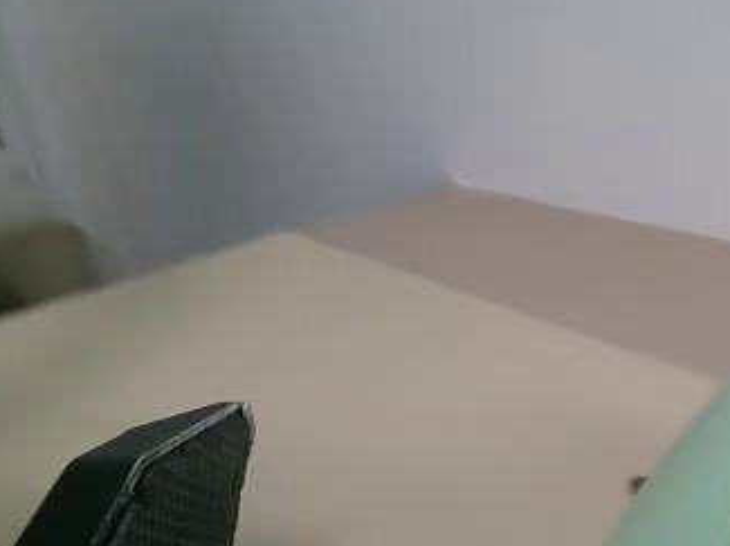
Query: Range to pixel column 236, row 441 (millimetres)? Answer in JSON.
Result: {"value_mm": 100}
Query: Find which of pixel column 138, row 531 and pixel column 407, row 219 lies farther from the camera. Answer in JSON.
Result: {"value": "pixel column 407, row 219"}
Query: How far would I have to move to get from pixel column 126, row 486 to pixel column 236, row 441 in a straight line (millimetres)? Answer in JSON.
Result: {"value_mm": 27}
